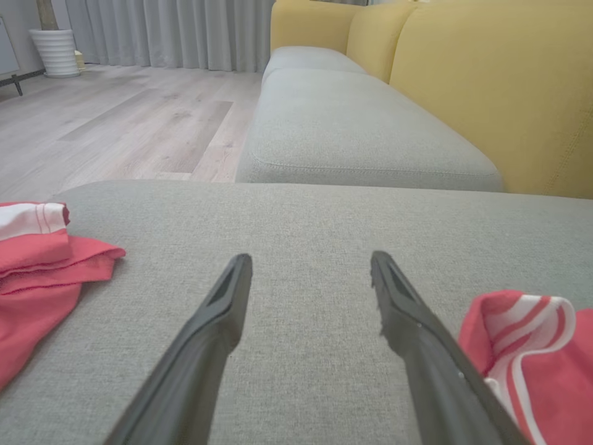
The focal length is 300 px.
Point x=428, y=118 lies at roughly 84 cm from the camera.
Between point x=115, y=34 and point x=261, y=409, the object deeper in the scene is point x=115, y=34.
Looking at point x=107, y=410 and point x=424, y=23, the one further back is point x=424, y=23.
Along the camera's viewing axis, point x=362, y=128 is 67 cm out.
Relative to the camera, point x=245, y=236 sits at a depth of 30 cm.
